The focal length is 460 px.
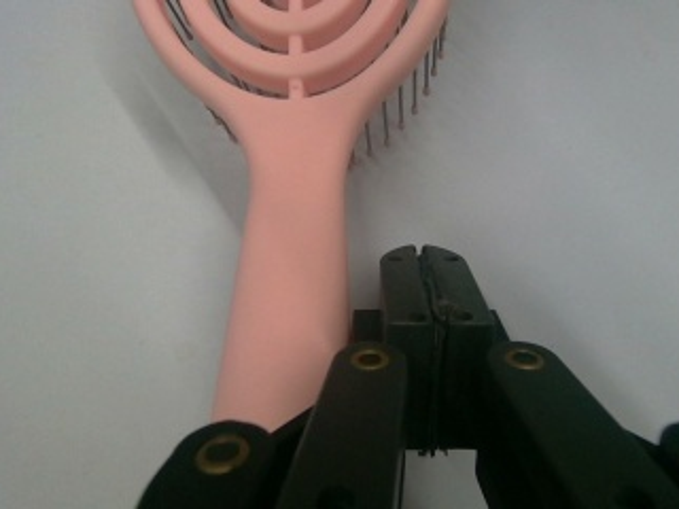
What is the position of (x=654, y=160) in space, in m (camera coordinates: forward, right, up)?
(0.125, 0.091, 0.027)

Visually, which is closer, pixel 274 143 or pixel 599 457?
pixel 599 457

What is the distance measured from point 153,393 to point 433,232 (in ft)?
0.249

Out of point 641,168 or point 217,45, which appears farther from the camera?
point 641,168

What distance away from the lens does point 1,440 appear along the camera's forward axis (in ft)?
0.338

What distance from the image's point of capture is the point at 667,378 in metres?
0.105

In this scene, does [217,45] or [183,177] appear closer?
[217,45]

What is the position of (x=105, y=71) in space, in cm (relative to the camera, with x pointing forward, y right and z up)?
(13.3, -6.4, 5.1)

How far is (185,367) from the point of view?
4.22 inches

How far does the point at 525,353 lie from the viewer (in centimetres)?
6.6

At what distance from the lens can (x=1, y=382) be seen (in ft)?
0.349

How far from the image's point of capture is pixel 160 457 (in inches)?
3.99

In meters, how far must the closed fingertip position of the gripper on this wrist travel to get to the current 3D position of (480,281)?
0.017

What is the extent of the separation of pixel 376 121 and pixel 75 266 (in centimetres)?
8.4

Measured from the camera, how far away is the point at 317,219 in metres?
0.093

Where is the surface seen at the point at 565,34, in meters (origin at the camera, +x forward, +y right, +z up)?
(0.139, 0.071, 0.070)

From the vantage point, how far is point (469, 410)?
7.2 cm

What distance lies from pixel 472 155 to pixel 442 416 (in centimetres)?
7.7

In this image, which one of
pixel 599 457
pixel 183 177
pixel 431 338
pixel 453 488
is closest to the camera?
pixel 599 457

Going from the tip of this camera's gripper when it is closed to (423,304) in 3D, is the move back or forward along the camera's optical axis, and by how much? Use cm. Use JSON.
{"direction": "back", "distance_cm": 3.6}

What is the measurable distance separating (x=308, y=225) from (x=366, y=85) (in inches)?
1.30

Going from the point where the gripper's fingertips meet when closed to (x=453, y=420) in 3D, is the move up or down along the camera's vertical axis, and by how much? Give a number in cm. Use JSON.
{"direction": "down", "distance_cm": 2.0}

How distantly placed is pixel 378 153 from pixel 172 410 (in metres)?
0.080

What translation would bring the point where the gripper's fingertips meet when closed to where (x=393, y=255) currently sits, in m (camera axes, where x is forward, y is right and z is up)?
(-0.018, -0.007, 0.006)

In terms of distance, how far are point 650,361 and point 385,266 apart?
74mm

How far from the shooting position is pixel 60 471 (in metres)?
0.101

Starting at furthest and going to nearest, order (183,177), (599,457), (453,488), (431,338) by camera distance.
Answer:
(183,177) > (453,488) > (431,338) > (599,457)
